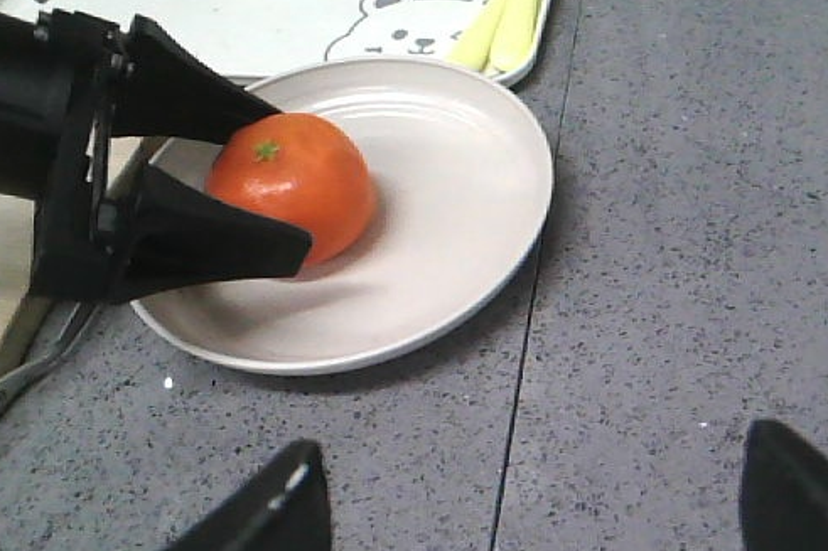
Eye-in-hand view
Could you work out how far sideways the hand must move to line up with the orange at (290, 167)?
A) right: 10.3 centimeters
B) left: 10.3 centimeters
B) left: 10.3 centimeters
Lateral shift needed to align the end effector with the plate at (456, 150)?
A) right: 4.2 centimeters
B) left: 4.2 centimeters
B) left: 4.2 centimeters
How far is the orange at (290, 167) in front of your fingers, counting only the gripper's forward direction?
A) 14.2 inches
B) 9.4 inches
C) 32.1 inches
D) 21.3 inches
B) 9.4 inches
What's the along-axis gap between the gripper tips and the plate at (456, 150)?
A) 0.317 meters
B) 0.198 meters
A) 0.317 meters
